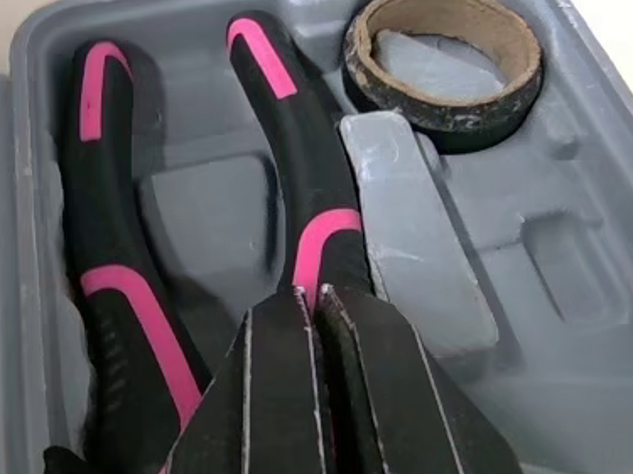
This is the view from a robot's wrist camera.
Operator: If I'm looking through this camera, how far away is the pink-and-black pliers @ [117, 306] (millimeters)?
Robot: 103
Operator: Let me check the distance from the point at [459, 26] to the pink-and-black pliers @ [117, 306]. In millimeters, please.
Robot: 94
Operator: depth from camera for the tape roll @ [444, 63]
In millimeters, please.
Robot: 141
